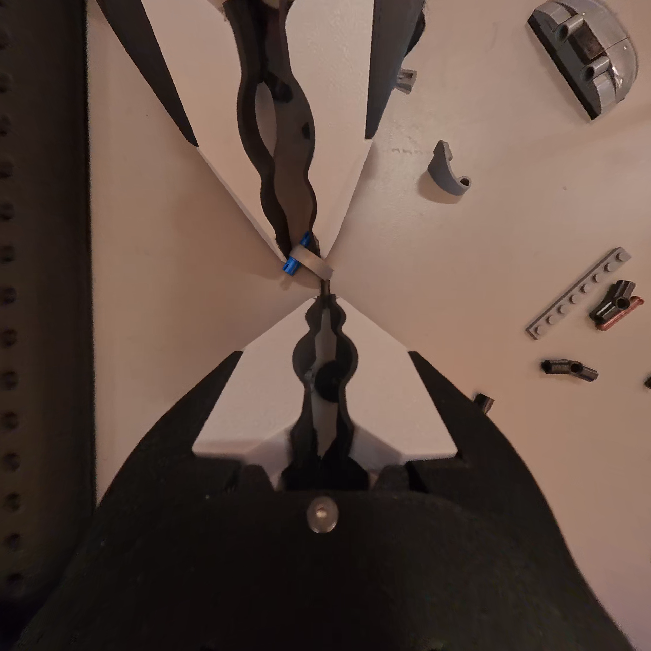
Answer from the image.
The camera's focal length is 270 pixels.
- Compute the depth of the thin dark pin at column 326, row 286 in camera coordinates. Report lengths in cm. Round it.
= 15
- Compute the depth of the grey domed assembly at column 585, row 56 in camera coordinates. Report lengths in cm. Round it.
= 14
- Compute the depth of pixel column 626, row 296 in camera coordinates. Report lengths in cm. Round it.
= 14
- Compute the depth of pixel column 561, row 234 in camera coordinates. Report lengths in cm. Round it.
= 15
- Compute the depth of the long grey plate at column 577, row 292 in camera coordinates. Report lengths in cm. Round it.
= 15
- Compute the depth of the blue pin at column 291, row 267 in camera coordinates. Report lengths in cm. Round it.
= 14
